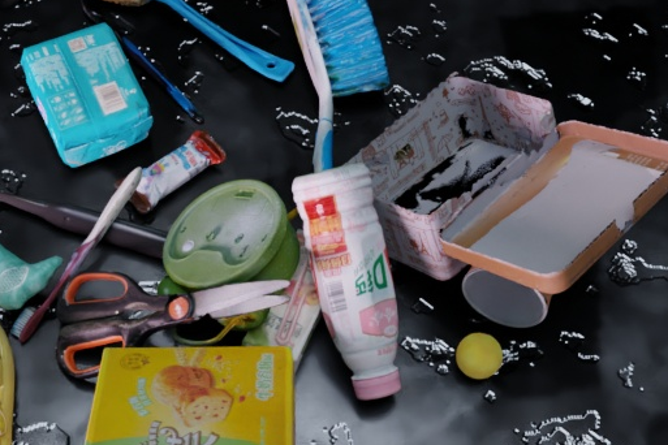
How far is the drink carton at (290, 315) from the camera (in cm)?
105.0
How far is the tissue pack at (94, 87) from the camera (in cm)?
113.4
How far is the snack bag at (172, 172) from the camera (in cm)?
111.5
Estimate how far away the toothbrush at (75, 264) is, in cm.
105.6
